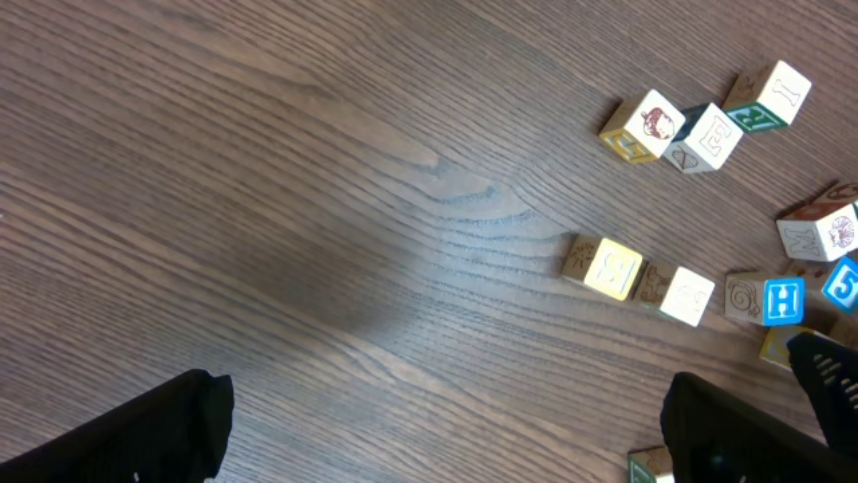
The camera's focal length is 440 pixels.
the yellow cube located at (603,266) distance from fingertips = 0.197m
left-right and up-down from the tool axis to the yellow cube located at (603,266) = right by 0.104m and down by 0.055m
